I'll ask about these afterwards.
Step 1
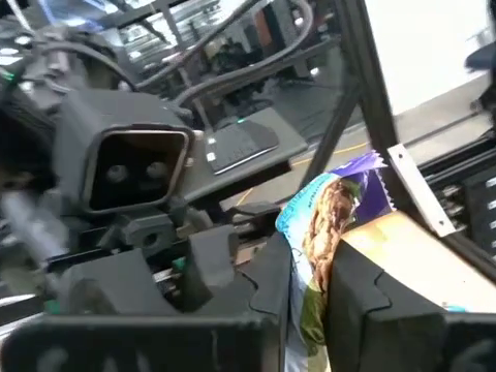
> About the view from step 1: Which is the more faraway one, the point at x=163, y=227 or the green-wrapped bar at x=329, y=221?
the point at x=163, y=227
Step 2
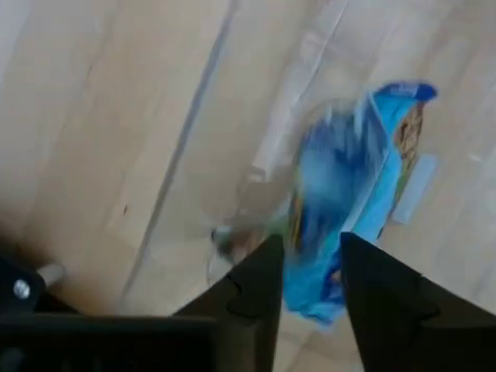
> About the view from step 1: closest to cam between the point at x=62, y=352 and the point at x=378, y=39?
the point at x=62, y=352
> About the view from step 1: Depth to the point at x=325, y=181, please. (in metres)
0.094 metres
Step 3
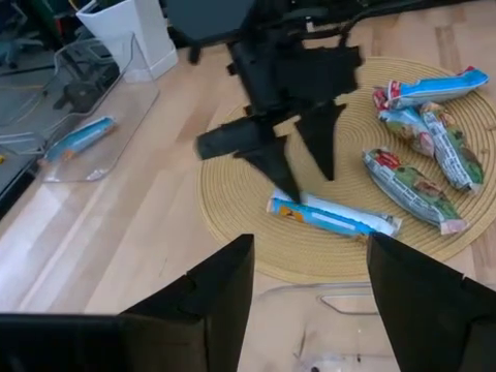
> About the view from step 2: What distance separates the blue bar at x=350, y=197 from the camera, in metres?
0.129 metres
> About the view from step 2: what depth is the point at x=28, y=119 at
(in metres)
0.201 metres
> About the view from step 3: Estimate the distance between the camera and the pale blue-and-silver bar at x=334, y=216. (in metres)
0.310 metres
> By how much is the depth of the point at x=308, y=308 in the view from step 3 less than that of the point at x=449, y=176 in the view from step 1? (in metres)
0.271 metres
